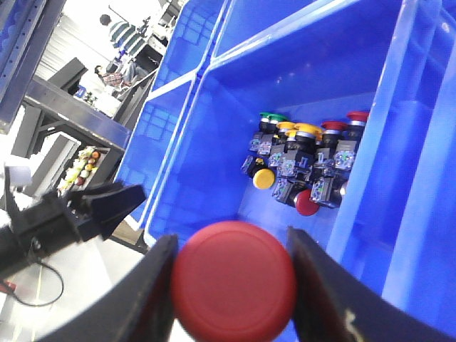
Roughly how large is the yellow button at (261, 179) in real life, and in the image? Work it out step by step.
Physical span ≈ 3.5 cm
Edges: (253, 179), (274, 179)
Apparent span = 274 - 253 = 21 px
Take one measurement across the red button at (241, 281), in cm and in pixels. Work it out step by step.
Physical span ≈ 3.2 cm
Edges: (172, 281), (295, 281)
Apparent span = 295 - 172 = 123 px
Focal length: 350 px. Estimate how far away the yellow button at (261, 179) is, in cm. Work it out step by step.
Depth = focal length × physical span / apparent span = 350 × 3.5 / 21 = 58.3 cm
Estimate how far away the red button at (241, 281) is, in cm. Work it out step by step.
Depth = focal length × physical span / apparent span = 350 × 3.2 / 123 = 9.1 cm
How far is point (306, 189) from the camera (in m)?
0.485
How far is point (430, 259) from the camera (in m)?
0.182
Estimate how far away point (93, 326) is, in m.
0.067
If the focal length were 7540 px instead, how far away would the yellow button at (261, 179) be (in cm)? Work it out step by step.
Depth = focal length × physical span / apparent span = 7540 × 3.5 / 21 = 1256.7 cm
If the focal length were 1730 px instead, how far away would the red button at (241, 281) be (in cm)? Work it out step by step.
Depth = focal length × physical span / apparent span = 1730 × 3.2 / 123 = 45.0 cm
